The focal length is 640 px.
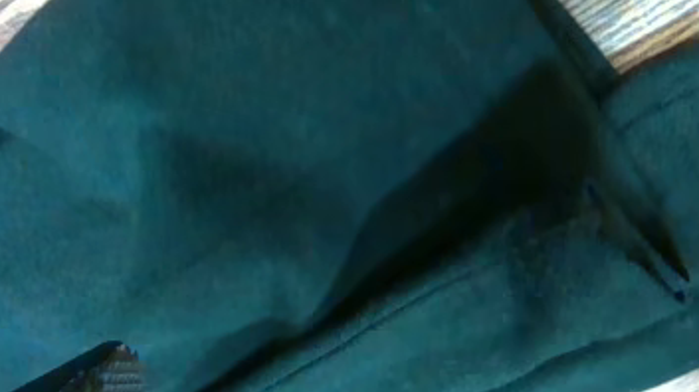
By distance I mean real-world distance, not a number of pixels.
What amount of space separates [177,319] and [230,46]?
7.7 centimetres

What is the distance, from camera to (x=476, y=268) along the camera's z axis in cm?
16.2

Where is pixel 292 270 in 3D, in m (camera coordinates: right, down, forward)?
(-0.014, 0.019, 0.174)

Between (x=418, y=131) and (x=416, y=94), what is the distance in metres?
0.010

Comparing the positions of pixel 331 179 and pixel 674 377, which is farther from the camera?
pixel 674 377

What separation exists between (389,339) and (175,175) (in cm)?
6.9

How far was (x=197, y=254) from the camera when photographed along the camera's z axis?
0.174 metres

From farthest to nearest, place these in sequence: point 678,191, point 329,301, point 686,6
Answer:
point 329,301 > point 678,191 > point 686,6

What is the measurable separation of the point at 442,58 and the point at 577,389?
11.0cm

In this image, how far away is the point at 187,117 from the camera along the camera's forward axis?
15.6 centimetres

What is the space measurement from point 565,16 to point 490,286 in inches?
2.73

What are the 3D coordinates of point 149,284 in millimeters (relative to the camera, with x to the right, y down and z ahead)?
(-51, 23, 178)

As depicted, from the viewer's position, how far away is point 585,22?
139 mm

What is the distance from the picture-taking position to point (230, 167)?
164 mm

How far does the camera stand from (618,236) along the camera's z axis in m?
0.151

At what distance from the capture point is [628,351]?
0.587 ft

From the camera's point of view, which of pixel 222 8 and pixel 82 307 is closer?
pixel 222 8

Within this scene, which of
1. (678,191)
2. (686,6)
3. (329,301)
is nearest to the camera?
(686,6)

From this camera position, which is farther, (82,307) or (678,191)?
(82,307)

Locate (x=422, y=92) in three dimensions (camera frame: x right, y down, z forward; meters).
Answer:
(0.018, -0.025, 0.150)

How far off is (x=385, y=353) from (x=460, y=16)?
0.091 meters

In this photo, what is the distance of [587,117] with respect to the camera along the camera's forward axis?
0.481 ft

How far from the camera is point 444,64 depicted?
5.74 inches
